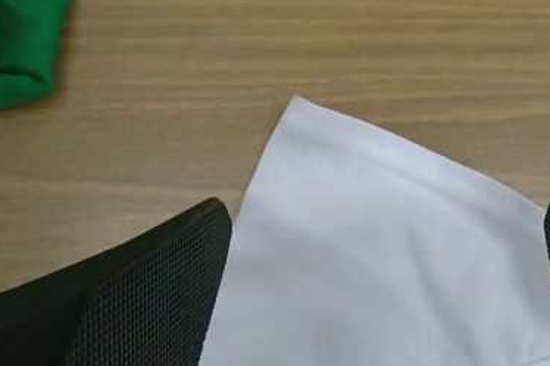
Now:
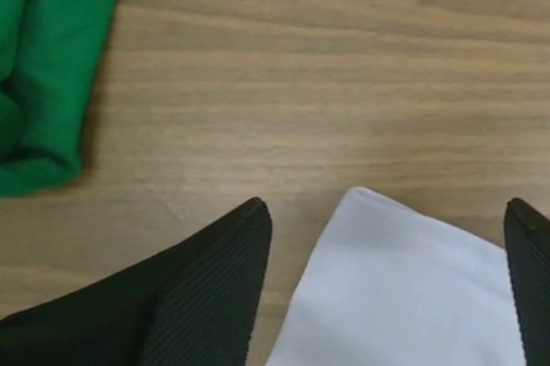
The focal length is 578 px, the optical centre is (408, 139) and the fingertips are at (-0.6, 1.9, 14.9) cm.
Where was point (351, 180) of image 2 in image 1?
[292, 95]
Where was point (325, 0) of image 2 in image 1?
out of view
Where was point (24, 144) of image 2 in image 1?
[3, 64]
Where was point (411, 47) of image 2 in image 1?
out of view
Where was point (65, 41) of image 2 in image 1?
out of view
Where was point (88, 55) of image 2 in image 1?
out of view
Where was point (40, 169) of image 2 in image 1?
[20, 81]
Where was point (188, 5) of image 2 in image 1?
out of view
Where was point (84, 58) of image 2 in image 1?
out of view
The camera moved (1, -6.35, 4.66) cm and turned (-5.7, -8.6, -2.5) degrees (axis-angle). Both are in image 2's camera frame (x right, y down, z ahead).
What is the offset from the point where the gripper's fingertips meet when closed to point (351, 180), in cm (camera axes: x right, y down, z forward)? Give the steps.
Same point in image 1: (292, 95)
Lens distortion: small
Without the rotation = (292, 95) rotated by (5.7, 8.6, 2.5) degrees = (383, 35)
Parallax in y = 35 - 180 = -145 px
Pixels from centre = 35 - 139 = -104 px
Depth = (focal length · move down - pixels from centre · move ahead) / parallax = (578 · (-6.35) - (-104) · 4.66) / (-145) = (-3670.3 - (-484.64)) / (-145) = -3185.66 / (-145) = 22.0 cm
Right of the camera = (x - centre x) · depth / focal length = (351 - 408) · 22.0 / 578 = -2.2 cm
Down from the camera = (y - centre y) · depth / focal length = (180 - 139) · 22.0 / 578 = 1.6 cm
From the fingertips = (right, down, depth) - fingertips = (-2.2, 1.6, 22.0) - (-0.6, 1.9, 14.9) = (-1.6, -0.3, 7.1) cm
Is that point where the fingertips would close? no
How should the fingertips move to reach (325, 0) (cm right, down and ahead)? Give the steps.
Same point in image 1: out of view, so can't triangulate
Estimated depth ≈ 22.5 cm
Right of the camera = (x - centre x) · depth / focal length = (325 - 408) · 22.5 / 578 = -3.2 cm
Down from the camera = (y - centre y) · depth / focal length = (0 - 139) · 22.5 / 578 = -5.4 cm
From the fingertips = (right, down, depth) - fingertips = (-3.2, -5.4, 22.5) - (-0.6, 1.9, 14.9) = (-2.6, -7.3, 7.6) cm
Is that point where the fingertips would close? no
